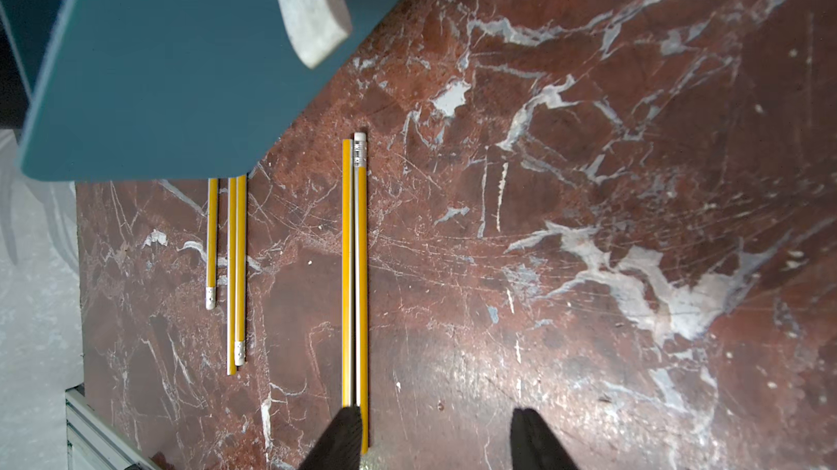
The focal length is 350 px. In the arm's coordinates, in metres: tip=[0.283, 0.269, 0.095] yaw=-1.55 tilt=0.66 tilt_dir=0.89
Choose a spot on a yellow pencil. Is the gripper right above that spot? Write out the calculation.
Yellow pencil: at (358, 135)
Where the gripper would land: (529, 323)
Error right in the picture ≈ -0.102 m
Error up in the picture ≈ 0.092 m
Picture right, in the arm's axes = (cos(yaw), sin(yaw)) = (cos(-1.55), sin(-1.55)) = (0.021, -1.000)
Picture up, in the arm's axes = (-sin(yaw), cos(yaw)) = (1.000, 0.021)
Move = error right × picture right + error up × picture up = -0.102 × (0.021, -1.000) + 0.092 × (1.000, 0.021) = (0.090, 0.104) m
Target = tip + move = (0.283, 0.269) + (0.090, 0.104) = (0.373, 0.373) m
Distance to move = √(0.090² + 0.104²) = 0.138 m
Lined up (within 0.02 m)? 0.138 ≥ 0.02, so no
